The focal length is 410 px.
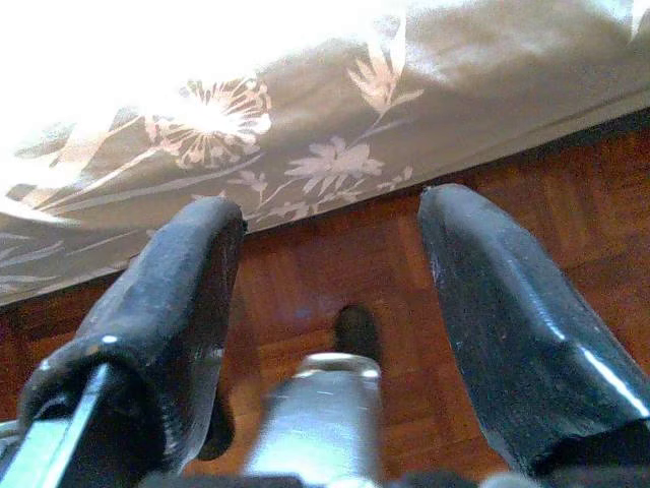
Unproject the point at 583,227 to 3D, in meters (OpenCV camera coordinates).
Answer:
(0.437, -0.021, 0.670)

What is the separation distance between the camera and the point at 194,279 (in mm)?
65

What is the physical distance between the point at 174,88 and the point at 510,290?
0.922 feet

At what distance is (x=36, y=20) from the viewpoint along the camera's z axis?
0.281 m

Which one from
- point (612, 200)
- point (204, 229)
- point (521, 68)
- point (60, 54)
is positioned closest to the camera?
point (204, 229)

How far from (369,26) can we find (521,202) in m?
0.501

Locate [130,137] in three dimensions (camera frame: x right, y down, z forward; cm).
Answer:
(-13.8, -7.4, 29.4)

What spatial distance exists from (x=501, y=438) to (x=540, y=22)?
323 mm

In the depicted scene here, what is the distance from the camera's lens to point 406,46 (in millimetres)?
293

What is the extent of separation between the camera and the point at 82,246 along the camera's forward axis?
37.5 cm

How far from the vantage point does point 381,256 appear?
27.28 inches

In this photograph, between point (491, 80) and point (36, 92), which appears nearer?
point (36, 92)

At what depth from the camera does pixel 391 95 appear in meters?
0.323

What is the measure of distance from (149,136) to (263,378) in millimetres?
500

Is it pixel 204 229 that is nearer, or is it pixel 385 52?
pixel 204 229

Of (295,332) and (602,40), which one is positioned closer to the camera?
(602,40)

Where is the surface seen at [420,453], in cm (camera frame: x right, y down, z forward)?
(16.7, 35.8, 67.7)

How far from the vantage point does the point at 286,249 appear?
0.699 metres

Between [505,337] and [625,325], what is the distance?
76.4cm

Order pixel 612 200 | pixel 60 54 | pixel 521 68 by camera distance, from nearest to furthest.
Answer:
pixel 60 54, pixel 521 68, pixel 612 200

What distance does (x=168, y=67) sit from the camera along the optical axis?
279 mm

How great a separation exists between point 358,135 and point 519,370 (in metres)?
0.315

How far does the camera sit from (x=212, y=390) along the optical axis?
7.6cm
